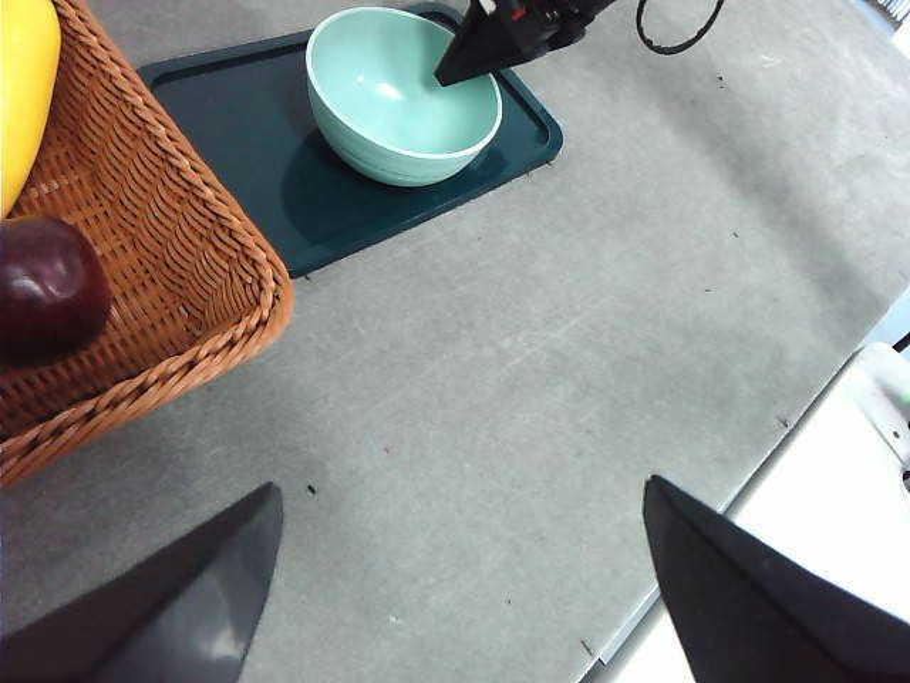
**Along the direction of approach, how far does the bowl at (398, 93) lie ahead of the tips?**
0.374 m forward.

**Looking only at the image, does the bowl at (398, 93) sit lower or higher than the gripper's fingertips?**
The bowl at (398, 93) is higher in the image.

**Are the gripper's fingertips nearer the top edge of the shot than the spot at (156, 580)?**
Yes.

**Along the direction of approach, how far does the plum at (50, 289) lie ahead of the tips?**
0.140 m forward.

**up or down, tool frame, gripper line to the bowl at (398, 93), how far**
0.076 m up in the wrist view.

